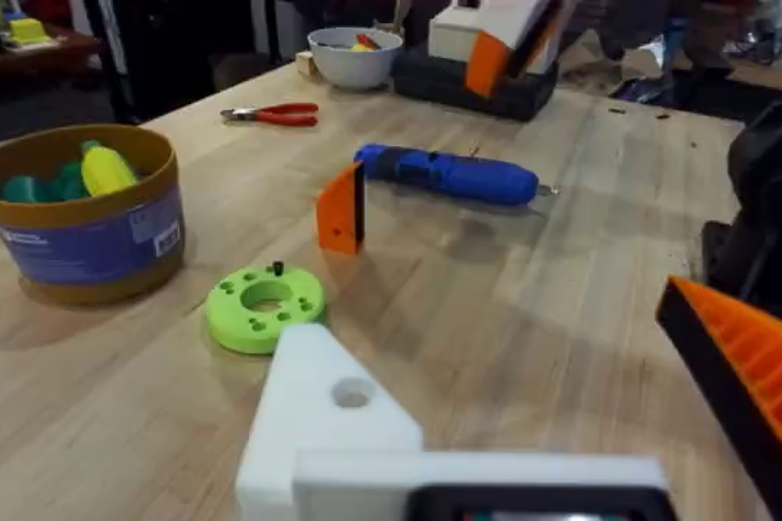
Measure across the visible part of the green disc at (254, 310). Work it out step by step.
Physical span ≈ 8.9 cm
Opposite edges: (213, 341), (308, 271)
Span in the image = sqrt((308 - 213)^2 + (341 - 271)^2) = 118 px
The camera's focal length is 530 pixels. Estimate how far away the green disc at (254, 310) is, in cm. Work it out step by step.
Distance from the camera = focal length * physical span / span in the image = 530 * 8.9 / 118 = 40.0 cm
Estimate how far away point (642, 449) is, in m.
0.336
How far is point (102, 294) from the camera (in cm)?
40.2
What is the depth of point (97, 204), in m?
0.358
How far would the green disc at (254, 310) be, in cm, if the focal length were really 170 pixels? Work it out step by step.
Distance from the camera = focal length * physical span / span in the image = 170 * 8.9 / 118 = 12.8 cm
